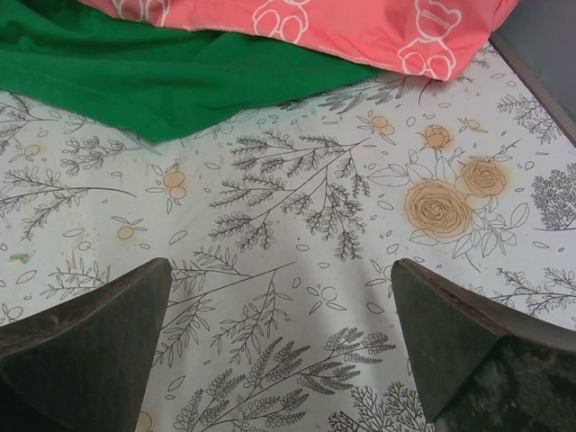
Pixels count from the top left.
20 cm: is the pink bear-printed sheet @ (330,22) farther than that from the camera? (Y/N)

Y

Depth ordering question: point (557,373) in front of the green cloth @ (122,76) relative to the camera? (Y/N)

Y

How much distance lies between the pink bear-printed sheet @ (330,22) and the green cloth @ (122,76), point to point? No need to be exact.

That's roughly 14 cm.

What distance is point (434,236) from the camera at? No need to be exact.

That's 22 cm.

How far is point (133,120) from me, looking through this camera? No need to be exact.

Depth: 24 cm.

